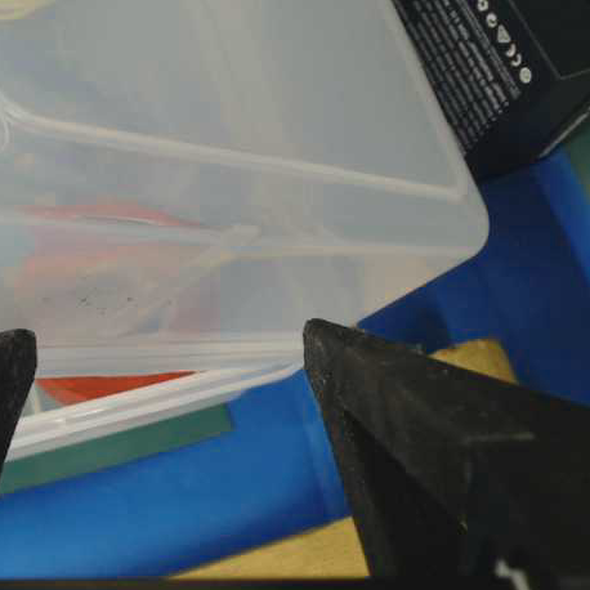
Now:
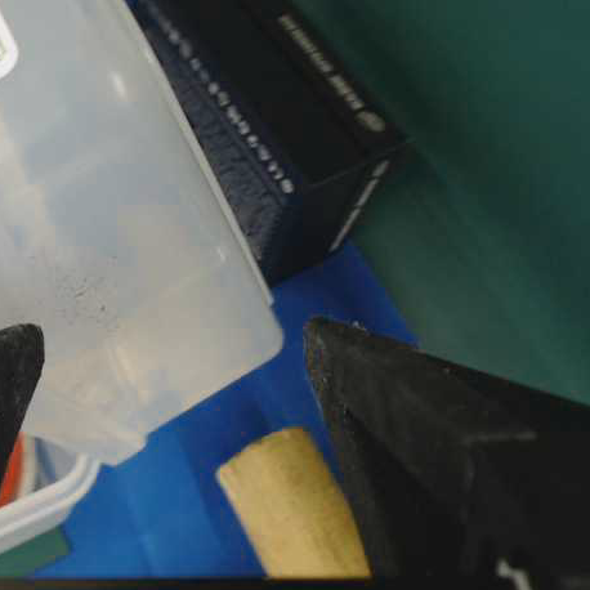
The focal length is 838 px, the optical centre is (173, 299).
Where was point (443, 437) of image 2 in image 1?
on the gripper
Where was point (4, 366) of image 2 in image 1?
on the gripper
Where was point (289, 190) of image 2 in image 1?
[526, 79]
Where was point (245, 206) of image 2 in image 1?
[461, 94]
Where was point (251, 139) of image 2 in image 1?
[491, 18]
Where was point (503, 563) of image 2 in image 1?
on the gripper
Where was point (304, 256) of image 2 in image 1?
[511, 157]
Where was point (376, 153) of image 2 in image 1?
out of view
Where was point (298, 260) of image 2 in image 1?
[503, 161]
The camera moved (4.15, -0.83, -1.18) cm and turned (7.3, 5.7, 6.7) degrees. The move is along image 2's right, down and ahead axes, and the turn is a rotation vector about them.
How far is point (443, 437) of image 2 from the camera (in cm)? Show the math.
In image 1: it moves with the camera, so can't triangulate
Estimated depth ≈ 9.2 cm
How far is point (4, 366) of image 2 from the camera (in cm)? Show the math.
In image 1: it moves with the camera, so can't triangulate
Estimated depth ≈ 13.7 cm
